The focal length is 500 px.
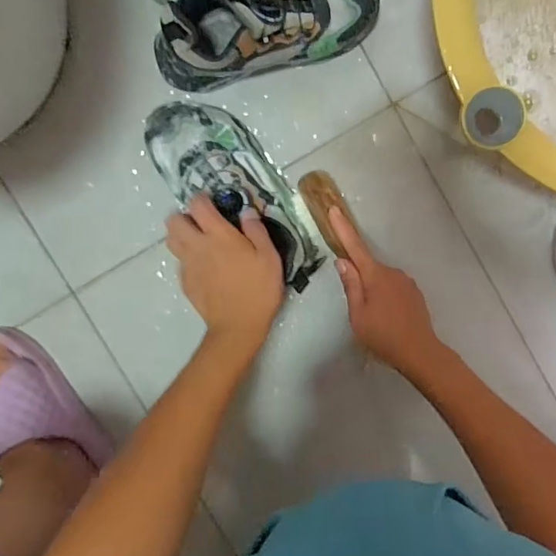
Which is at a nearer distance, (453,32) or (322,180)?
(453,32)

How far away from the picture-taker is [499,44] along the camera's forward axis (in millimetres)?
440

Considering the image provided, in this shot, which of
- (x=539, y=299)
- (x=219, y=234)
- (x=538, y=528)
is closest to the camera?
(x=538, y=528)

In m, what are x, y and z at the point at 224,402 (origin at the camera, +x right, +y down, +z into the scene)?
(-0.037, 0.087, 0.369)

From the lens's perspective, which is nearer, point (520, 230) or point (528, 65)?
point (528, 65)

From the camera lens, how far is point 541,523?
343mm

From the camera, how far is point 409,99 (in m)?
0.502

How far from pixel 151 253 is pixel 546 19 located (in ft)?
1.525

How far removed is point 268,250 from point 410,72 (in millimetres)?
243

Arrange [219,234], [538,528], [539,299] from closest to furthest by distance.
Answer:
[538,528] → [219,234] → [539,299]

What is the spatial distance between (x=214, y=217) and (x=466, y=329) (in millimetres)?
298

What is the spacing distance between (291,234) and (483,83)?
0.675 ft

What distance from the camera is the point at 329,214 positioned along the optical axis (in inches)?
18.62

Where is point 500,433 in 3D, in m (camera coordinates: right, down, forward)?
(0.166, 0.114, 0.378)

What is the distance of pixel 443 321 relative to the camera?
533 mm

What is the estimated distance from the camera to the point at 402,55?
49.2cm

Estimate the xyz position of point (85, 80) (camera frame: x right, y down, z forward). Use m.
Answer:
(-0.215, -0.222, 0.555)

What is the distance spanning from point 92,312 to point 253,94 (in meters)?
0.297

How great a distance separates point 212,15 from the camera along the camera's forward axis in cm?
48.1

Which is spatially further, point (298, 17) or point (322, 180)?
point (322, 180)

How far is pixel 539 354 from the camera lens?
0.543 metres

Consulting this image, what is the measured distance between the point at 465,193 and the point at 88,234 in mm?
411

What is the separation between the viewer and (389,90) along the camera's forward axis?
1.654 feet
